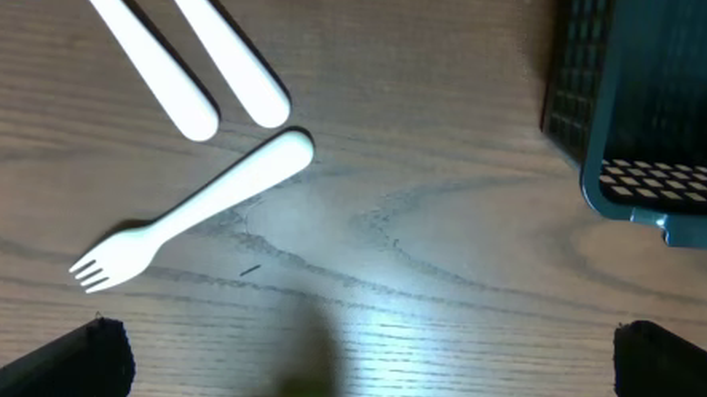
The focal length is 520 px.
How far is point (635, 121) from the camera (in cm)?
29.6
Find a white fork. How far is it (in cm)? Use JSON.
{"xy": [122, 257], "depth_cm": 29.6}
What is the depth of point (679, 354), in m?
0.076
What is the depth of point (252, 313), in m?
0.314
